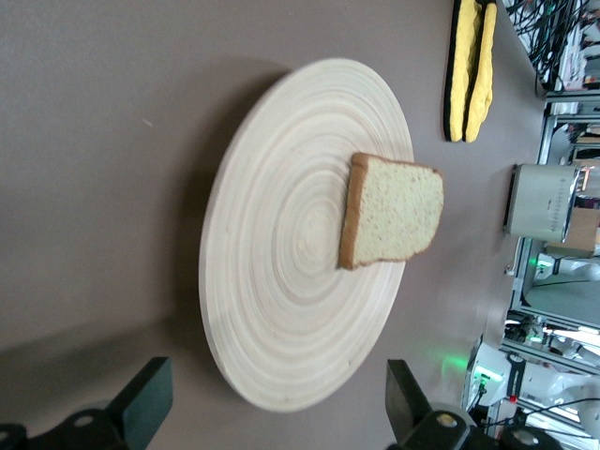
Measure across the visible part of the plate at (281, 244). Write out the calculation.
Physical span ≈ 27.8 cm
Opposite edges: (290, 412), (317, 61)
Span in pixels = sqrt((317 - 290)^2 + (412 - 61)^2) = 352 px
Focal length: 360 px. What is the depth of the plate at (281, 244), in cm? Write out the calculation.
Distance = focal length * physical span / span in pixels = 360 * 27.8 / 352 = 28.4 cm
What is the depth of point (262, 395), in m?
0.276
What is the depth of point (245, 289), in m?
0.261
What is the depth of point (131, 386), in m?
0.124
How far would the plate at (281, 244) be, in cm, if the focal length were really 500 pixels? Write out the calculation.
Distance = focal length * physical span / span in pixels = 500 * 27.8 / 352 = 39.5 cm
